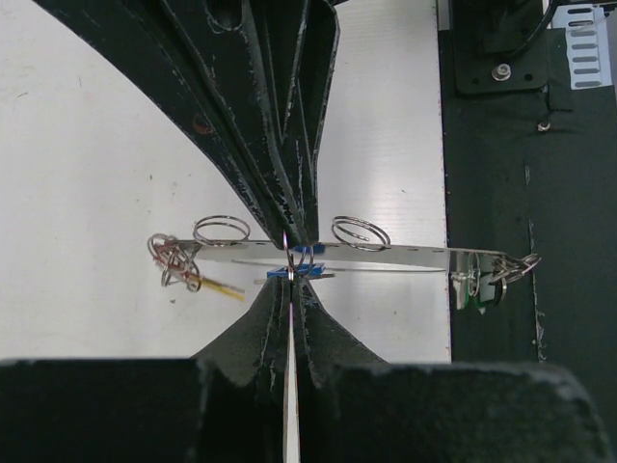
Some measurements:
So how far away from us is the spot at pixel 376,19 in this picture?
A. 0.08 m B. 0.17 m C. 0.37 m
C
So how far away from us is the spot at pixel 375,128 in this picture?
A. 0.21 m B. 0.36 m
B
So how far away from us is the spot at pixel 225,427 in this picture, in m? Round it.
0.04 m
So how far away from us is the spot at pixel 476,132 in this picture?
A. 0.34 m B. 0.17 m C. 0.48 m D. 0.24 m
A
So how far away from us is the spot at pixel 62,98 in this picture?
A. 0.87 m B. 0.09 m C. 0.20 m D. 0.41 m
D
